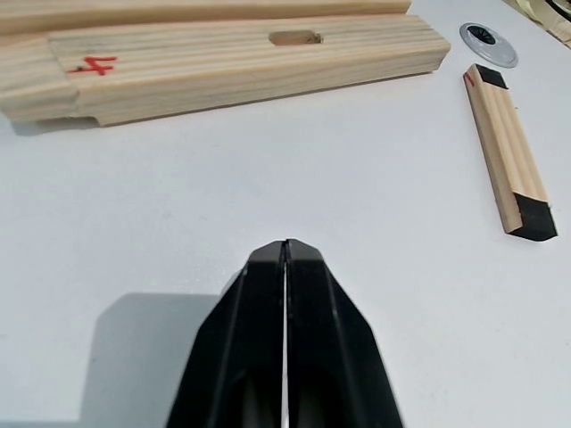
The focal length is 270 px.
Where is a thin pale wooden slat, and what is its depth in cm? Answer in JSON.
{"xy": [173, 69], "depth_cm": 11.5}
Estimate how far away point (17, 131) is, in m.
0.108
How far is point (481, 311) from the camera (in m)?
0.120
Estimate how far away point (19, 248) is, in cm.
9.1
